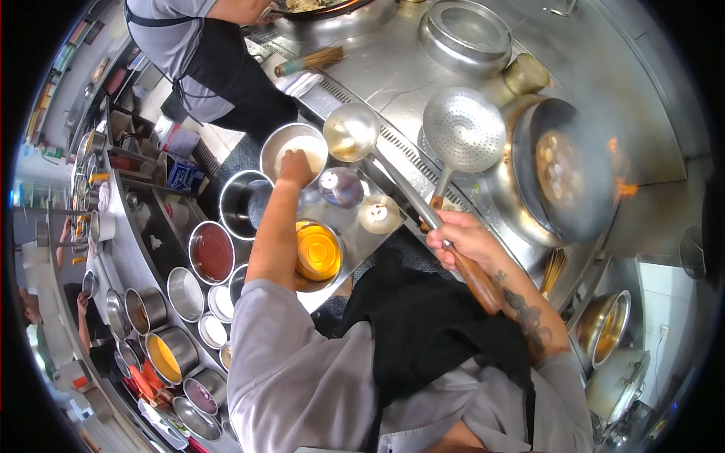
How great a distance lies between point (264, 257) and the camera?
14.10 inches

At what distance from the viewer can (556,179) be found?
52.8 cm

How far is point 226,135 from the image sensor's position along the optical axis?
4.651 ft

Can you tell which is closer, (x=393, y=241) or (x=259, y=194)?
(x=259, y=194)

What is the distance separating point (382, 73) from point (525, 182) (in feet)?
1.906

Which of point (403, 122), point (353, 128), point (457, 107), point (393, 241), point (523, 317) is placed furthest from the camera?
point (393, 241)

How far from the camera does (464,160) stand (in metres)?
0.616

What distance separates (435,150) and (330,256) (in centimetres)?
42.4

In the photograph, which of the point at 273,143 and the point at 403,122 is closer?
the point at 273,143

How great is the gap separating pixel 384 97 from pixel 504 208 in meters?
0.530

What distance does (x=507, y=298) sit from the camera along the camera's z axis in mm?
293

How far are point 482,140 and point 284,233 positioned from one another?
0.616 m

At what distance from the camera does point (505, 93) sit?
2.093 ft

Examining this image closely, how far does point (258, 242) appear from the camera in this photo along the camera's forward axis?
1.240ft

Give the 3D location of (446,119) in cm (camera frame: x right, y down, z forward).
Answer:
(24.7, -33.6, 61.6)

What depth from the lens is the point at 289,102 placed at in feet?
2.452

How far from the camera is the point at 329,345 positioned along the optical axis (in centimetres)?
26.2

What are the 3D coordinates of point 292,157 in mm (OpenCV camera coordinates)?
(-180, -182, 537)

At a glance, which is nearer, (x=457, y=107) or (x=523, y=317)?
(x=523, y=317)

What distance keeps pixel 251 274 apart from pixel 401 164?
1.715 feet

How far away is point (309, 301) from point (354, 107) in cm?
54.6

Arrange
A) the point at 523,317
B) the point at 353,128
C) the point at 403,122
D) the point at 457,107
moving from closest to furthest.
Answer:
the point at 523,317 → the point at 353,128 → the point at 457,107 → the point at 403,122

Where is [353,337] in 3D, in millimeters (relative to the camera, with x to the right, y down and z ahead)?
(-14, 132, 265)
